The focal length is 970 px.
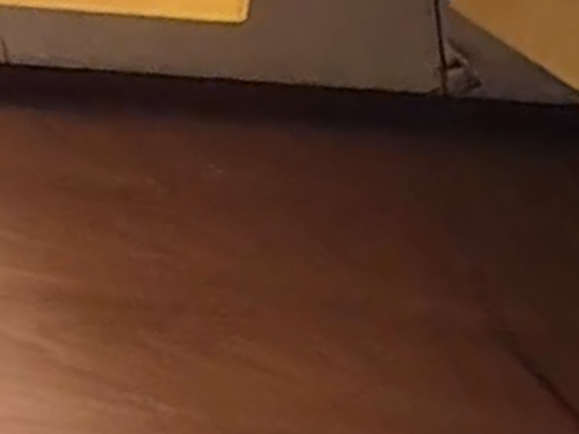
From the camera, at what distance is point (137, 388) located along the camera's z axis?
1.06 metres

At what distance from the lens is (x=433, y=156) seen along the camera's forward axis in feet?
4.04

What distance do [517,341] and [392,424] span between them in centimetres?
17.1

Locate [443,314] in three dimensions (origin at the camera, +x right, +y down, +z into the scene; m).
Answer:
(0.171, 0.109, 1.127)

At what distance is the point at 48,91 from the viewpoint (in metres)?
1.26

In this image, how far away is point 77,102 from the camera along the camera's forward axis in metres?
1.26

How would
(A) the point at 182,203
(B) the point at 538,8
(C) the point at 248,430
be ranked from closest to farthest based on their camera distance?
(B) the point at 538,8
(C) the point at 248,430
(A) the point at 182,203

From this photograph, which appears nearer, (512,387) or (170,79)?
(512,387)

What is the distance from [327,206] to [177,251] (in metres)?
0.19

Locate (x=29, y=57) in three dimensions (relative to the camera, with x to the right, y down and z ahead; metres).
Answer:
(-0.328, -0.202, 1.195)

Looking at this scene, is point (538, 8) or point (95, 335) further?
point (95, 335)

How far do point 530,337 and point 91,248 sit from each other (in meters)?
0.51

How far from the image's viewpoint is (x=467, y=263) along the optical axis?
115.5 cm

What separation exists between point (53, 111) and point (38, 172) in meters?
0.10

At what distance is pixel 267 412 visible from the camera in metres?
1.07

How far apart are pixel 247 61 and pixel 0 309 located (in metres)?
0.42

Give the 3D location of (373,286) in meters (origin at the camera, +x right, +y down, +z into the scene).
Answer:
(0.095, 0.079, 1.135)

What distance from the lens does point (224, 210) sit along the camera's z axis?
1186 mm

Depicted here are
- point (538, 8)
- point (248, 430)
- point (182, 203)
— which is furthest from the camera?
point (182, 203)

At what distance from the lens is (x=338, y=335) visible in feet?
3.66

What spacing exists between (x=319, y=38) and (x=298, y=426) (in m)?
0.44

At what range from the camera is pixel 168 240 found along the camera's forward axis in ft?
3.81
